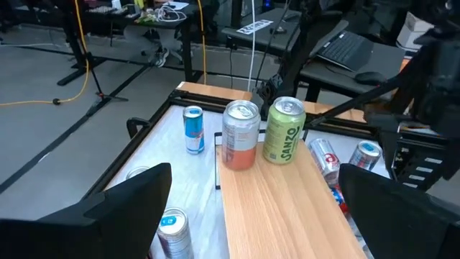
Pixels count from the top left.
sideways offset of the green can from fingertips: 80 mm to the right
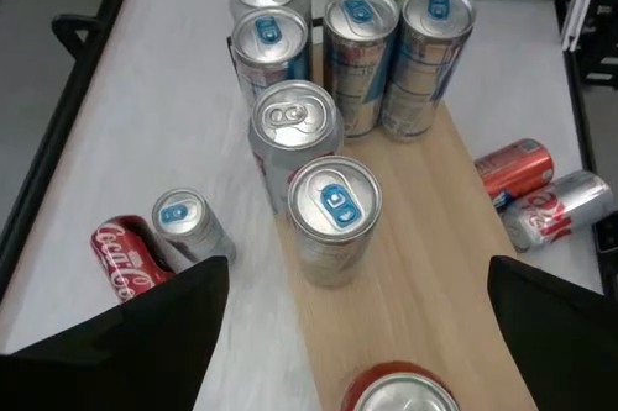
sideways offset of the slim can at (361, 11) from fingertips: 20 mm to the right
